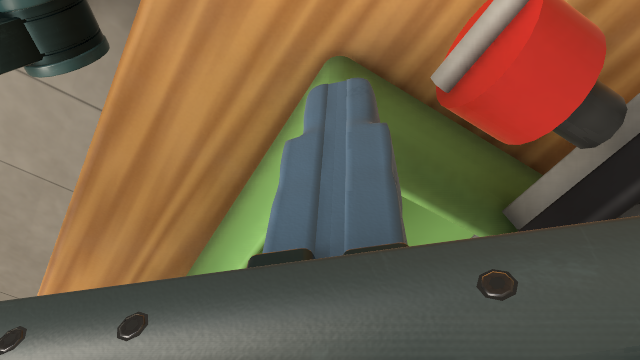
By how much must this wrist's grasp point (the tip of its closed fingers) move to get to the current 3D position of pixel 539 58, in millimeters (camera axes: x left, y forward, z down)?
(-54, -20, -11)

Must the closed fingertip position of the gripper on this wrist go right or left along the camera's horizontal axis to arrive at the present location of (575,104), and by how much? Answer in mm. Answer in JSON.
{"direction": "right", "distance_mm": 67}

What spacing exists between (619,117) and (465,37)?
2.31 inches

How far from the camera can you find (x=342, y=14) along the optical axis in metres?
0.244

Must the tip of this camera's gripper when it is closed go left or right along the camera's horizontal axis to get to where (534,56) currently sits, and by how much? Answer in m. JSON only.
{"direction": "right", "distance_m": 0.052}

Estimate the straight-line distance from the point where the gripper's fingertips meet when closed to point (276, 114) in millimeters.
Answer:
137

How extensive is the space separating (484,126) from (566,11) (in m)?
0.040

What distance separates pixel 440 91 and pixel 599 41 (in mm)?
49

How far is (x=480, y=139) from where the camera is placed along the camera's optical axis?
0.277 m

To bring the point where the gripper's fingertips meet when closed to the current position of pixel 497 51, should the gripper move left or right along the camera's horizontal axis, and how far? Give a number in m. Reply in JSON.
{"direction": "right", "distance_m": 0.046}

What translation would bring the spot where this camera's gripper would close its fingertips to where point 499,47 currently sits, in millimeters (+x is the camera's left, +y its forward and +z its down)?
(-46, -10, -17)

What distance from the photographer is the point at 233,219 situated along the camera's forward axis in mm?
291

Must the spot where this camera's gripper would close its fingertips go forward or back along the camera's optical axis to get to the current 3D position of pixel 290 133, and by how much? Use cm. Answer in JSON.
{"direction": "forward", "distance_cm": 10.1}

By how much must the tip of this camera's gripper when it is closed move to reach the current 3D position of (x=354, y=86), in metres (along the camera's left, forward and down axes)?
(-0.002, -0.013, -0.005)

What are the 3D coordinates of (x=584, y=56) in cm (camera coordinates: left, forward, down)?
(-7.6, 13.5, -3.5)

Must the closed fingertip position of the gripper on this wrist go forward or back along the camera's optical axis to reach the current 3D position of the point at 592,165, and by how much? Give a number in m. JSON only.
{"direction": "forward", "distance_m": 0.041}

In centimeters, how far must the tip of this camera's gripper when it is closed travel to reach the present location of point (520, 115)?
5.4

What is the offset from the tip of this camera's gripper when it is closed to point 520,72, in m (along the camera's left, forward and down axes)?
(-0.049, -0.018, -0.007)

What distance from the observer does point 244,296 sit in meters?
0.067

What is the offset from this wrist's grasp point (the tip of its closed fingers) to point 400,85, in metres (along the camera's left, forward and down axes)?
(-0.038, 0.116, -0.031)
